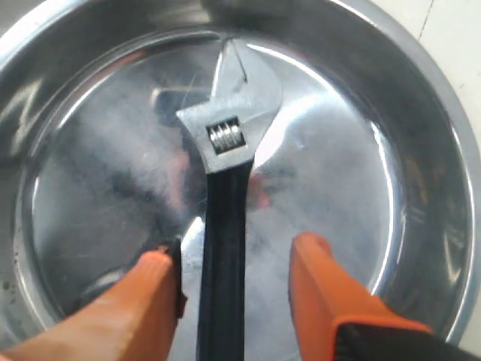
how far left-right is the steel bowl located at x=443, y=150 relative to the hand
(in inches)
From here, 3.5 inches to the right.

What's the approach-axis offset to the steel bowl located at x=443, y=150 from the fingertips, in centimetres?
5.0 centimetres from the fingertips.

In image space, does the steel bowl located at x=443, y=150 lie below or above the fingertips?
In the photo, the steel bowl located at x=443, y=150 is above the fingertips.

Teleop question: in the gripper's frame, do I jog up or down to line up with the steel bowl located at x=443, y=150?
You'd move up.

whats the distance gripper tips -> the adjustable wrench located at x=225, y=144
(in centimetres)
That's about 7.0 centimetres.

